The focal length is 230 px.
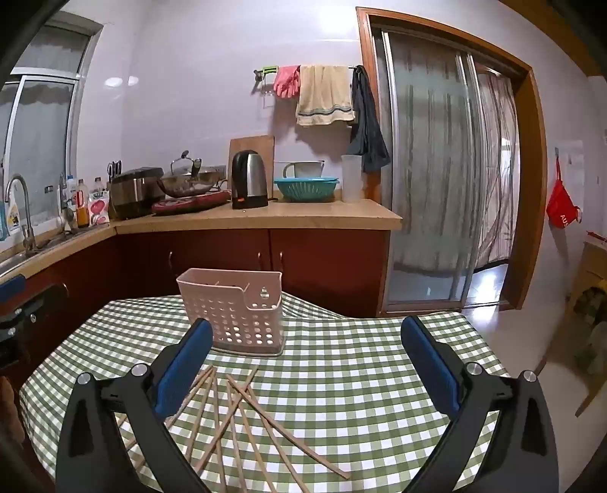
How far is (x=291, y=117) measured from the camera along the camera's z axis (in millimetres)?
1101

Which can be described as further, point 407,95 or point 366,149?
point 407,95

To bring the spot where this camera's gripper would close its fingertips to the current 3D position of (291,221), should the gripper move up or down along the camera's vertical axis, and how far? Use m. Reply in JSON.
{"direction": "up", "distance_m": 0.140}

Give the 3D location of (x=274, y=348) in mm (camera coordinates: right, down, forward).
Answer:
(-55, 168, 396)

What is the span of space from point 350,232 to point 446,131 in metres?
1.28

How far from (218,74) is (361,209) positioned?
3.948ft

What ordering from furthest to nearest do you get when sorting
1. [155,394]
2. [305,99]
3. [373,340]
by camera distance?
[305,99]
[373,340]
[155,394]

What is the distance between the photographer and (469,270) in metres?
1.40

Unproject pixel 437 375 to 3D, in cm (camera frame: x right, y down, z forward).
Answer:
(5.0, 4.5, 6.9)

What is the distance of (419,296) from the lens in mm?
1646

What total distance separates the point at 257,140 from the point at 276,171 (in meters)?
0.28

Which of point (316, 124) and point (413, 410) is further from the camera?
point (316, 124)

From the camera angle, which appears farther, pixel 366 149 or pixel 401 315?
pixel 401 315

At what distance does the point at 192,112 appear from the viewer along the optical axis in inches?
43.76

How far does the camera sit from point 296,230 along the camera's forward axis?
720 millimetres

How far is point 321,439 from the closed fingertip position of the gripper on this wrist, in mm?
233

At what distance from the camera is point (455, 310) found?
1496 mm

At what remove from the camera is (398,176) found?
1235 mm

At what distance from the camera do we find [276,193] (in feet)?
3.84

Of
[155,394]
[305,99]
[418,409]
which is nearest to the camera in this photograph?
[155,394]

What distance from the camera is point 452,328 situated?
436mm

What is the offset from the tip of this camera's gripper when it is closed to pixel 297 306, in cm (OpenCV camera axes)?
(-2.3, 10.9, 52.5)

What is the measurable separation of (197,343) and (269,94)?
136.0 centimetres

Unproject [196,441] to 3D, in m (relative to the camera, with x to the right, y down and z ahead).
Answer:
(-0.147, 0.252, 0.213)

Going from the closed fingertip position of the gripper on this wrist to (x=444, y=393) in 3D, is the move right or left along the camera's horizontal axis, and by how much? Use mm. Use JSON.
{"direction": "right", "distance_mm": 49}

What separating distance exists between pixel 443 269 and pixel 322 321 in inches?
57.11

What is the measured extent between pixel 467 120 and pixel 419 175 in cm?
57.2
